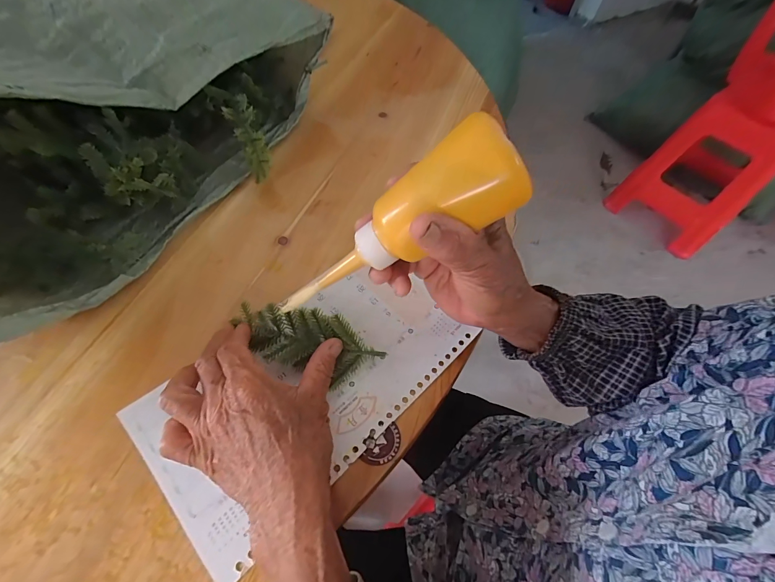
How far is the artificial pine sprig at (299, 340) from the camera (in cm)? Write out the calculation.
Endpoints: (245, 302), (378, 358)
Real size ~ 11.6 cm
Size in the image = sqrt((378 - 245)**2 + (358 - 302)**2) = 144 px
Focal length ~ 350 px
Distance = focal length * real size / size in the image = 350 * 11.6 / 144 = 28.2 cm
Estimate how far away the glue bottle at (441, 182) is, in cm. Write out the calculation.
Endpoints: (282, 311), (490, 115)
Real size ~ 17.6 cm
Size in the image = sqrt((490 - 282)**2 + (311 - 115)**2) = 286 px
Distance = focal length * real size / size in the image = 350 * 17.6 / 286 = 21.5 cm
